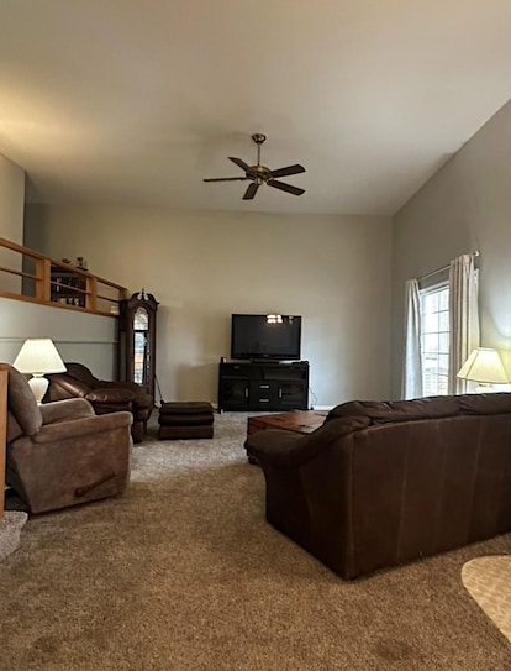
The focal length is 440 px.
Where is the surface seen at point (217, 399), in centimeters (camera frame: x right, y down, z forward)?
(-57, 101, 698)

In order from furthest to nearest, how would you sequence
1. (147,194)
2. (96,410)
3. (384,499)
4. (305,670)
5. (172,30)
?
(147,194)
(96,410)
(172,30)
(384,499)
(305,670)

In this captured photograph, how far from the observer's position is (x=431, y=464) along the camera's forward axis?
2.09 m

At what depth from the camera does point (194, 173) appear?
18.7 ft

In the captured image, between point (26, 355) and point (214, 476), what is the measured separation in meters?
1.84

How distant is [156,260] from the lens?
7141 millimetres

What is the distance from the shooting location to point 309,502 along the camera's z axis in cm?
221

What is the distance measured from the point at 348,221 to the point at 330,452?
19.3 ft

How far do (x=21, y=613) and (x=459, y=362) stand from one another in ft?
13.0

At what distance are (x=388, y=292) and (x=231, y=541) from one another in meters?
5.62

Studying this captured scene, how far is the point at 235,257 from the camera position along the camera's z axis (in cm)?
719

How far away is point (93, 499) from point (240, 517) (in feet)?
3.28

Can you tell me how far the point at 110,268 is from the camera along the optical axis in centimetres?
715

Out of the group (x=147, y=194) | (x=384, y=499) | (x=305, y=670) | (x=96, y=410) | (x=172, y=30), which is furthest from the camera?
(x=147, y=194)

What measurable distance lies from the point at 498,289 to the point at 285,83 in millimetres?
2557

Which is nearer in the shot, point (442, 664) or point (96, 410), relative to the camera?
point (442, 664)

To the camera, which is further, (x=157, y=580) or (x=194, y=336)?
(x=194, y=336)

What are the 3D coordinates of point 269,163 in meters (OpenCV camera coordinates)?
(0.18, -2.06, 5.33)

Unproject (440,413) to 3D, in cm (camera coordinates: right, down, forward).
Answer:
(91, 38, 213)

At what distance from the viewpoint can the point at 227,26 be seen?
3043 mm

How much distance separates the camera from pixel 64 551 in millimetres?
2333

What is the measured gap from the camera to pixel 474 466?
7.35ft

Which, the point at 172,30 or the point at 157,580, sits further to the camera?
the point at 172,30
